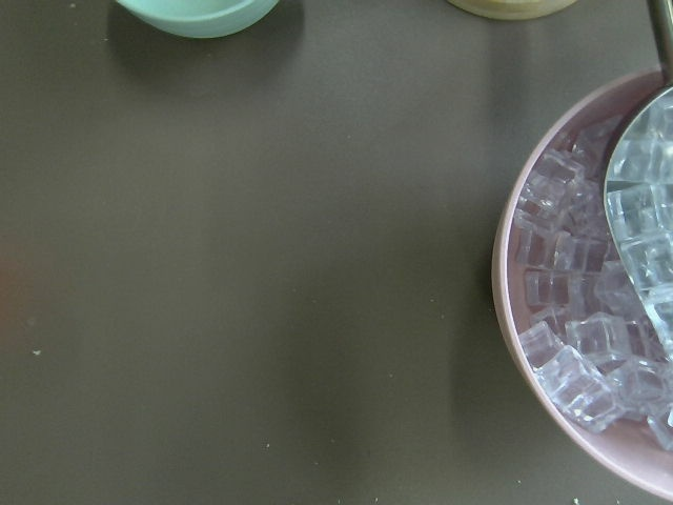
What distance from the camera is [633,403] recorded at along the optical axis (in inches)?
9.63

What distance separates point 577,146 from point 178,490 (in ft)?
1.004

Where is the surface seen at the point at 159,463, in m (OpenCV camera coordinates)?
(-0.111, 0.133, 0.303)

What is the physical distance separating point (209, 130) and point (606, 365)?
27.4 centimetres

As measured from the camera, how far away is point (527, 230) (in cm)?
27.5

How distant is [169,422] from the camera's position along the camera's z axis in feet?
1.003

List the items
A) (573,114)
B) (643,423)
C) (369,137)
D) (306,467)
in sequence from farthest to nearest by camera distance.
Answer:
(369,137)
(306,467)
(643,423)
(573,114)

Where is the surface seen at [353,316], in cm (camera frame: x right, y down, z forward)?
(1.0, 4.2, 31.0)

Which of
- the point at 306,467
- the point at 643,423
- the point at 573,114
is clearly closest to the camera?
the point at 573,114

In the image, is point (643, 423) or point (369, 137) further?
point (369, 137)

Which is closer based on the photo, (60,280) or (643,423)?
(643,423)

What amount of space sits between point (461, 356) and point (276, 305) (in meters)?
0.121

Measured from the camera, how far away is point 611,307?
251mm

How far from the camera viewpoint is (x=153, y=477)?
11.90 inches

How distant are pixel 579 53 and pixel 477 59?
0.068m

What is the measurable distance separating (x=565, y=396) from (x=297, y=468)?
0.164 m

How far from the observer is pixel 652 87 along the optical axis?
0.227 m

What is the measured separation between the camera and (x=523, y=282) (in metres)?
0.291

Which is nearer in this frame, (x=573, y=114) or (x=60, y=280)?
(x=573, y=114)

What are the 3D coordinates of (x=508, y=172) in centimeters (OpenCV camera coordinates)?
(11.1, -5.2, 31.8)

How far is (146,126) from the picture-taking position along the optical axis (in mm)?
327

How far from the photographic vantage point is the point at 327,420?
30.3cm

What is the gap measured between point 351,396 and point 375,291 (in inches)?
2.63
